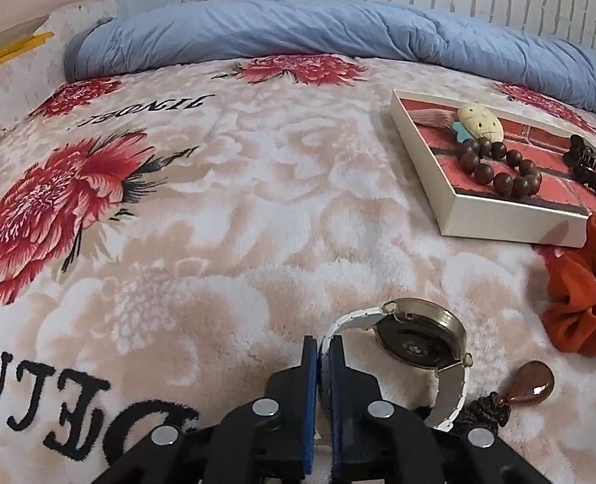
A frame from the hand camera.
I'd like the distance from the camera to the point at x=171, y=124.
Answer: Looks like 36.5 cm.
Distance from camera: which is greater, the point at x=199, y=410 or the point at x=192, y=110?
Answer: The more distant is the point at x=192, y=110.
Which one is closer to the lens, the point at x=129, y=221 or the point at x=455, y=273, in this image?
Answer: Should be the point at x=455, y=273.
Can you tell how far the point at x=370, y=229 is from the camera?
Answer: It's about 21.0 cm away.
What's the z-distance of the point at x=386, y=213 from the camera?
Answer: Estimated at 22.0 cm.
